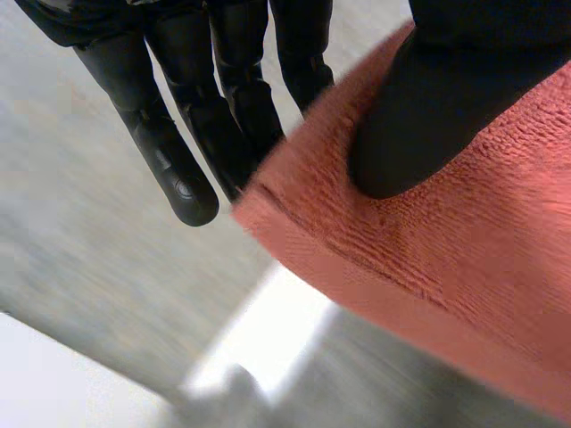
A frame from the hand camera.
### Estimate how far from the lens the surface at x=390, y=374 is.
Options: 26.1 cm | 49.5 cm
26.1 cm

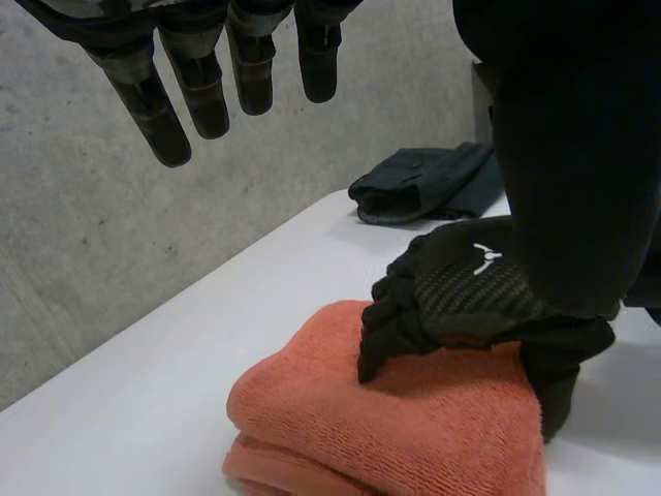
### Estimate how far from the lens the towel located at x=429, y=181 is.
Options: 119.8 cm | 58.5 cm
58.5 cm

